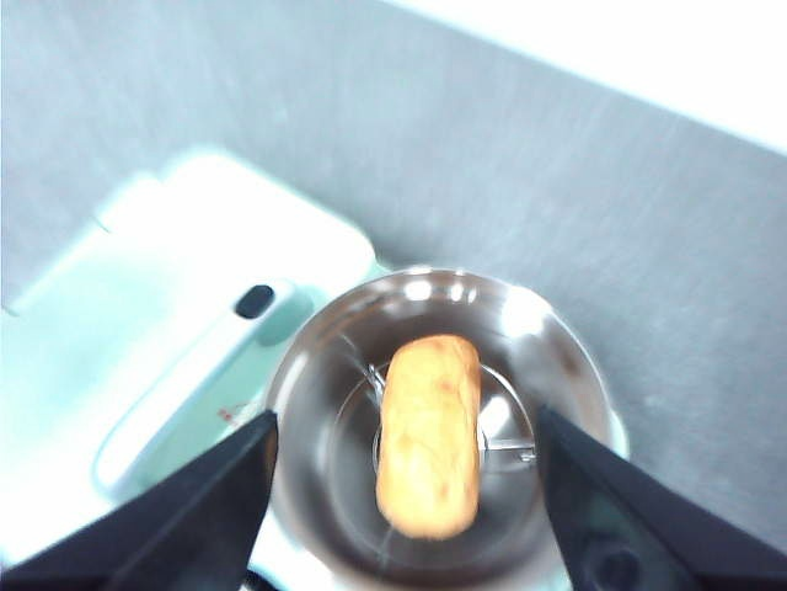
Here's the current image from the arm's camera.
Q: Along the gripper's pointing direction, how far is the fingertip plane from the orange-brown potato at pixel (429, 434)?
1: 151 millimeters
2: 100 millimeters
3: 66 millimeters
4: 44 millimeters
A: 2
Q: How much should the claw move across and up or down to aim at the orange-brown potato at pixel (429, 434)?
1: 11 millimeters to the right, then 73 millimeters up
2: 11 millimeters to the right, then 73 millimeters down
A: 2
